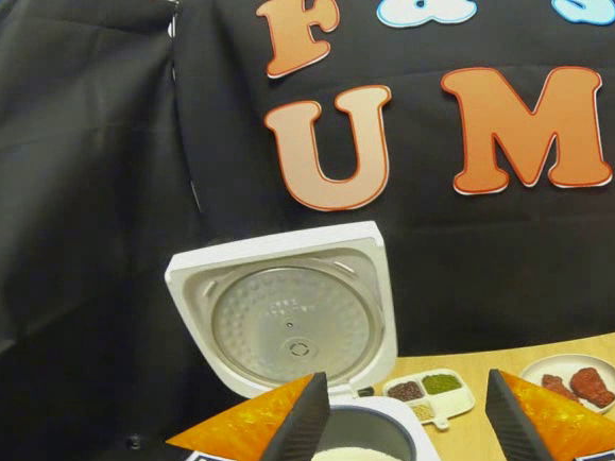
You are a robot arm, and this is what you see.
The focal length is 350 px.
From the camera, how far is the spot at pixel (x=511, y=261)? 63.3 centimeters
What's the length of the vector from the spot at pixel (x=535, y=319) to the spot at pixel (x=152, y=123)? 117.1 centimeters
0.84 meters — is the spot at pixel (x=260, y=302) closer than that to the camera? yes
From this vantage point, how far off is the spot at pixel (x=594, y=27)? 42.3 centimeters
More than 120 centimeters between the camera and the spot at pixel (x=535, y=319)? no
